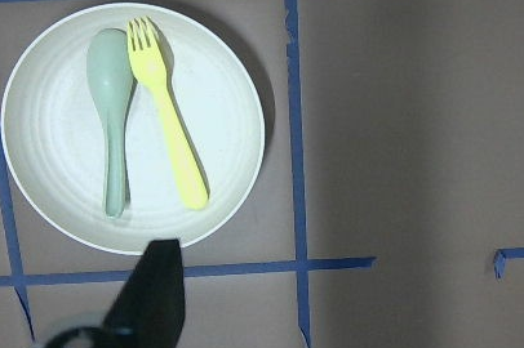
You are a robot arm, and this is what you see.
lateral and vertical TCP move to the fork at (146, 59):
14.9 centimetres to the left, 1.1 centimetres up
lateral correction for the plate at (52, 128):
left
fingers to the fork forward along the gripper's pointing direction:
30.5 centimetres
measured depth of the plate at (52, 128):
48.5 centimetres
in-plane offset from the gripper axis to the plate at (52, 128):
23.3 centimetres to the left, 4.6 centimetres down
